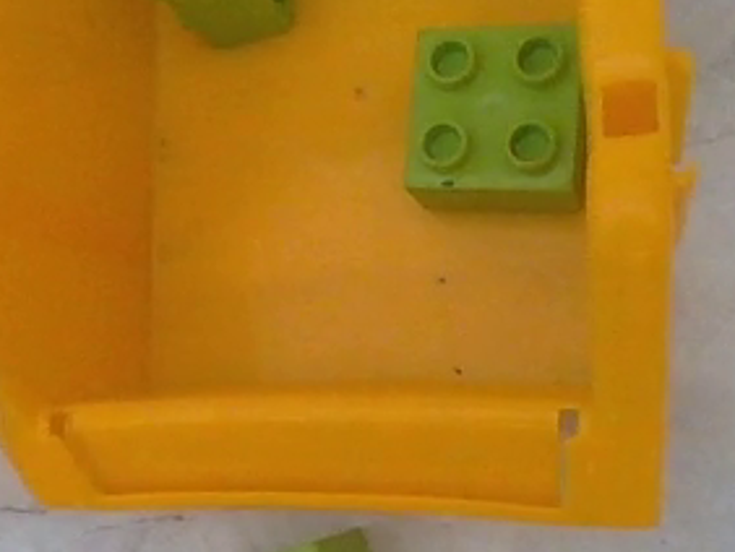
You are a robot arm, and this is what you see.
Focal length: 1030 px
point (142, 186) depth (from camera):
23.1 centimeters.
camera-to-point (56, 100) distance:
20.1 centimeters.
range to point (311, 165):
22.8 centimeters.
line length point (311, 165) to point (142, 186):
3.9 centimeters.
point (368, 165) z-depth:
22.5 centimeters.
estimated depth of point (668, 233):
13.6 centimeters.
